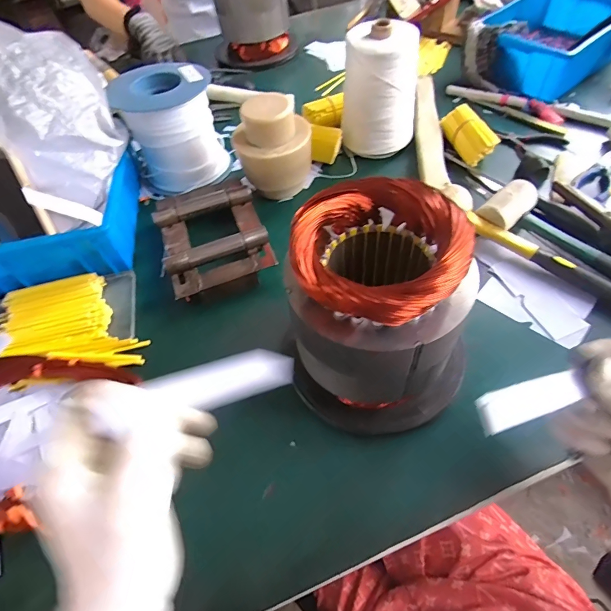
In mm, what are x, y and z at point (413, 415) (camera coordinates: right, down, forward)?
(108, 111, 374)

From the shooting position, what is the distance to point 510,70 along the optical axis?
718 millimetres

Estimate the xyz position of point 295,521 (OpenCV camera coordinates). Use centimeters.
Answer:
(-0.9, 20.0, 34.4)

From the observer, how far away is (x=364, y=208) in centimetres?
32.7

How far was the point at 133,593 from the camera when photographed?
7.84 inches

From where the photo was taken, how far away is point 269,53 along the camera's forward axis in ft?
2.966

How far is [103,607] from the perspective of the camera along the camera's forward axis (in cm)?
18.5

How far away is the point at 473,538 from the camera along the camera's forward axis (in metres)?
0.423

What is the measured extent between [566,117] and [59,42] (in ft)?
2.571

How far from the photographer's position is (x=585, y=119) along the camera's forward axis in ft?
2.163

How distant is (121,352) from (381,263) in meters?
0.319

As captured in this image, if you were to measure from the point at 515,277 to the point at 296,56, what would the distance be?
0.779 metres

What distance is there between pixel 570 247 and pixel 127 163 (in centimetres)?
64.7

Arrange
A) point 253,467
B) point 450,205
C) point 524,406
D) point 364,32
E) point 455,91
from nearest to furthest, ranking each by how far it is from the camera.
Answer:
point 524,406 < point 450,205 < point 253,467 < point 364,32 < point 455,91

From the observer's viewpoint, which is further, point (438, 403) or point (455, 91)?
point (455, 91)

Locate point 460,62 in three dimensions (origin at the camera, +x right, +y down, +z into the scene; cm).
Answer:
(30.0, -46.7, 74.0)

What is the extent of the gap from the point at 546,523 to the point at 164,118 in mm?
1270

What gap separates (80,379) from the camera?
0.436 meters

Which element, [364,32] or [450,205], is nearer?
[450,205]

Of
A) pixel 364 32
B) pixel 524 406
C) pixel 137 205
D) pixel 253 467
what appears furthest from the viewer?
pixel 137 205

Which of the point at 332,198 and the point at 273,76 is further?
the point at 273,76

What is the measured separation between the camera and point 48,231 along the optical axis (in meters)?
0.512

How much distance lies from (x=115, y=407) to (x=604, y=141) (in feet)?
2.633
